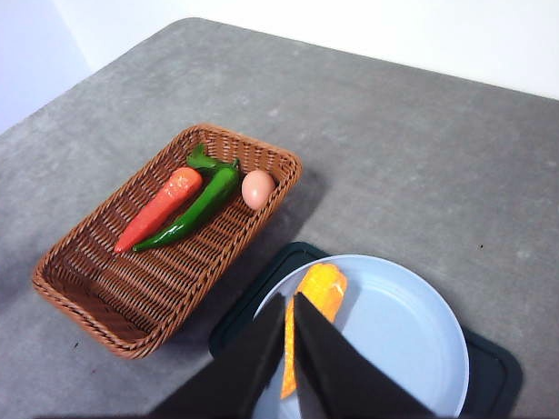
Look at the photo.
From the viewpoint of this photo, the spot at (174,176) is 54cm away.
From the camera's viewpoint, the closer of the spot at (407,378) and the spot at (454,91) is the spot at (407,378).
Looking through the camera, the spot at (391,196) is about 52cm away.
